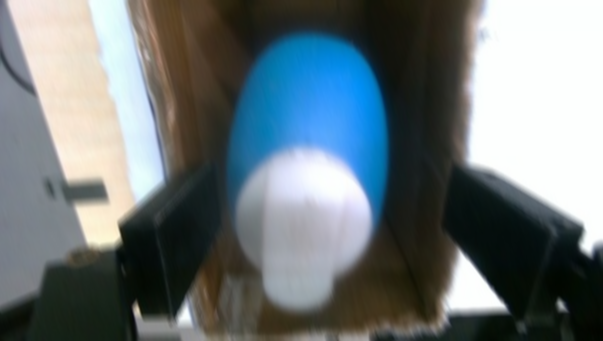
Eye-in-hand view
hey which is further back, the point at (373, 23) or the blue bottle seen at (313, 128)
The point at (373, 23)
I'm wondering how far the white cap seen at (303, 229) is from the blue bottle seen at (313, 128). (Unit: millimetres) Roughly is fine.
30 millimeters
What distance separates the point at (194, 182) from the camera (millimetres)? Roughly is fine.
82 millimeters
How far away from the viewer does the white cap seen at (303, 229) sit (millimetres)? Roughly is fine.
78 millimeters
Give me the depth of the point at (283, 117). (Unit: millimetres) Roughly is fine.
92 millimeters
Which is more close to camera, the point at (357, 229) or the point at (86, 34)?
The point at (357, 229)
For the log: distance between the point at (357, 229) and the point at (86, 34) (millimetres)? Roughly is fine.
294 millimeters
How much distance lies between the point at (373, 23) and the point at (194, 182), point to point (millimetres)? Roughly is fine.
177 millimeters
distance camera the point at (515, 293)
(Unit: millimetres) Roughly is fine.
71 millimeters
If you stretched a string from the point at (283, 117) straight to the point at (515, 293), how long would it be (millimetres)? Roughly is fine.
74 millimeters
